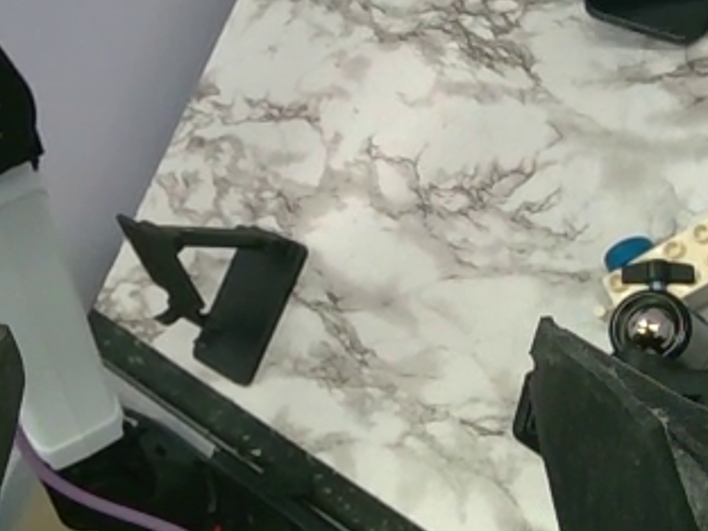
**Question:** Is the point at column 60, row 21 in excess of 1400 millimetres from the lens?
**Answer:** no

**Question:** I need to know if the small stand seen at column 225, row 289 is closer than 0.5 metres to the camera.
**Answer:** no

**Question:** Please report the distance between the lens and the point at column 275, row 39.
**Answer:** 77.7 centimetres

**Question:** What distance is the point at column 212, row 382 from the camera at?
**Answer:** 68.7 centimetres

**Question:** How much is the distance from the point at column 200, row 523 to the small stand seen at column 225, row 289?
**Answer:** 18.1 centimetres

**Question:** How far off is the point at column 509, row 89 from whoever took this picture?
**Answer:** 59.2 centimetres

